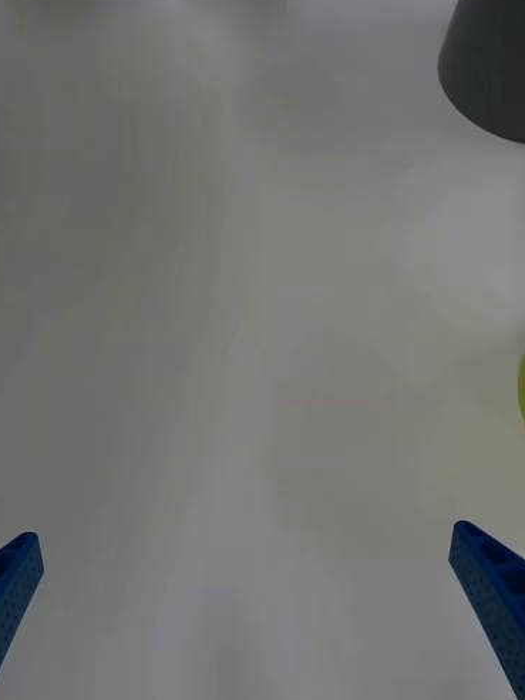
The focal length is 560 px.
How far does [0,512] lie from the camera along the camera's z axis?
322mm

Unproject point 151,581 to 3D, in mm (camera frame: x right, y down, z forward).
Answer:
(-66, 137, 323)

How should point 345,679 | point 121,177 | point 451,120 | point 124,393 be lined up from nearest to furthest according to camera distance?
point 345,679
point 124,393
point 121,177
point 451,120

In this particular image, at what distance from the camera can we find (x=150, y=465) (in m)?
0.352

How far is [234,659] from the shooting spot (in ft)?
1.031

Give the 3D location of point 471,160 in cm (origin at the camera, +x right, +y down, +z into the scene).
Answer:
(19.0, -17.2, 52.1)

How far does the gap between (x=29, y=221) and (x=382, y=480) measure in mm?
313

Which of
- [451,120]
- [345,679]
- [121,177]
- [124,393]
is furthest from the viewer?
[451,120]

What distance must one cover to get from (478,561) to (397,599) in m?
0.229

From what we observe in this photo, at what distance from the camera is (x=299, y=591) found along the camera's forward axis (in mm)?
337

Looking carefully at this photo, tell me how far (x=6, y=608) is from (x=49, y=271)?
0.313 metres

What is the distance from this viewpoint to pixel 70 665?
0.968 feet

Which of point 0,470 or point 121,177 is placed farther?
point 121,177

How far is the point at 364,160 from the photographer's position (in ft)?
1.630

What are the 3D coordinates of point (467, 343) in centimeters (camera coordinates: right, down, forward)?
(15.8, -0.4, 43.6)

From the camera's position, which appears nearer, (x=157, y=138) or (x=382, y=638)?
(x=382, y=638)

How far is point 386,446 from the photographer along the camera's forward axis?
38.7 centimetres

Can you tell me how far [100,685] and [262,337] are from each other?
0.791ft

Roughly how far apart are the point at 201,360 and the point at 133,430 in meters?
0.068

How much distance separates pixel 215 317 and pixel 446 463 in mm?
193

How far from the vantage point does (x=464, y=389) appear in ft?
1.372

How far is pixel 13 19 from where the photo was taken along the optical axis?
1.651ft

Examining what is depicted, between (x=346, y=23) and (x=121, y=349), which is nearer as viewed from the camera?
(x=121, y=349)
